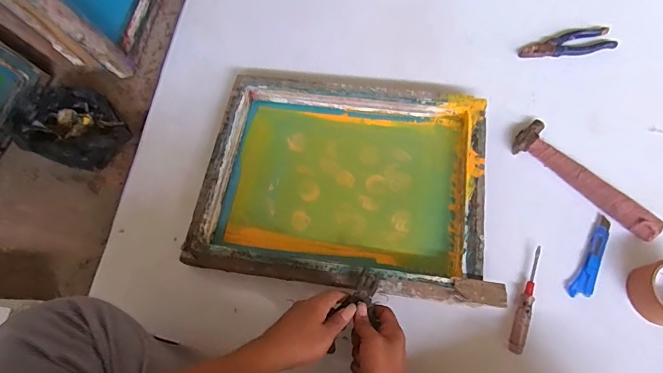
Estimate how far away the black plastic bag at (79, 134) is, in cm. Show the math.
Opposite edges: (12, 134), (132, 134)
Actual size across the line of sight: about 22.1 cm
Size in pixels = 132 - 12 = 120 px
Focal length: about 390 px
Depth = focal length * actual size / size in pixels = 390 * 22.1 / 120 = 71.8 cm
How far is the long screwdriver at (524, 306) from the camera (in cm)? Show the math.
Opposite edges: (539, 245), (514, 353)
Actual size across the line of sight: about 17.4 cm
Size in pixels = sqrt((539 - 514)^2 + (353 - 245)^2) = 111 px
Depth = focal length * actual size / size in pixels = 390 * 17.4 / 111 = 61.1 cm
